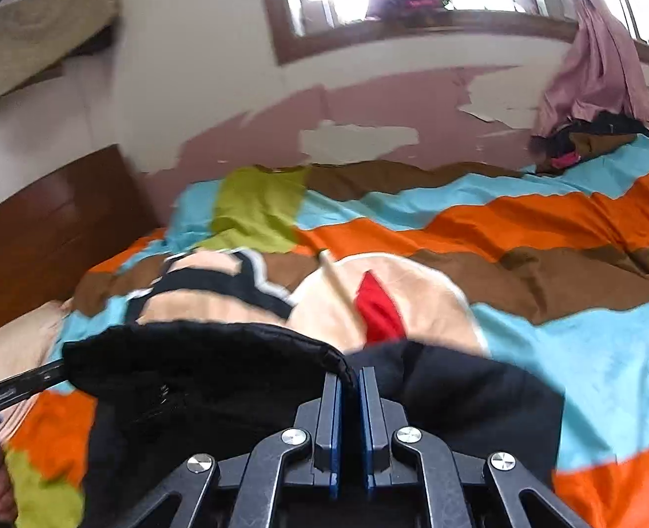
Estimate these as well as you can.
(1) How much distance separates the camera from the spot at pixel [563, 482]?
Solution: 14.3 centimetres
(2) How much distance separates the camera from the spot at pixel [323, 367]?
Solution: 12.0 centimetres
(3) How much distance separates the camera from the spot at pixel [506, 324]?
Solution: 29.1 centimetres
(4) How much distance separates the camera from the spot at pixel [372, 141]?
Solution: 88.7 centimetres
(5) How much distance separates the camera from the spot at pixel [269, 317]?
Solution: 39.1 centimetres
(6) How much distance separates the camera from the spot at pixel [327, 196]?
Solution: 73.4 centimetres
